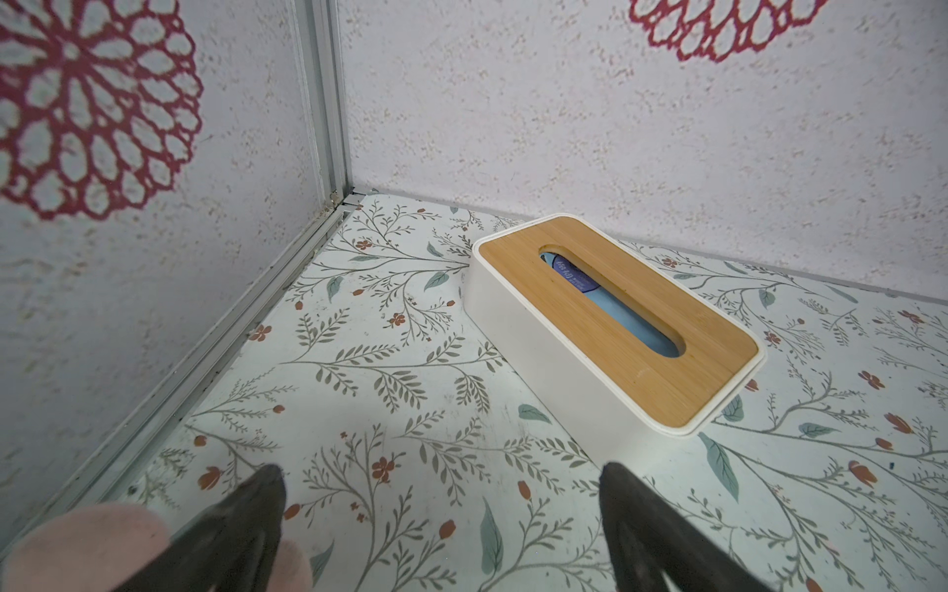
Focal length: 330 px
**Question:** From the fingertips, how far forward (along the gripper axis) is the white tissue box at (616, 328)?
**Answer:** 106 millimetres.

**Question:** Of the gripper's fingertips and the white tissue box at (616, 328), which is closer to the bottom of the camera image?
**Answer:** The gripper's fingertips.

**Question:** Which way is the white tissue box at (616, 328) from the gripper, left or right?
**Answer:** Right.

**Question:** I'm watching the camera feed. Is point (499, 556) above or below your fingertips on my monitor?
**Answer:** Below.

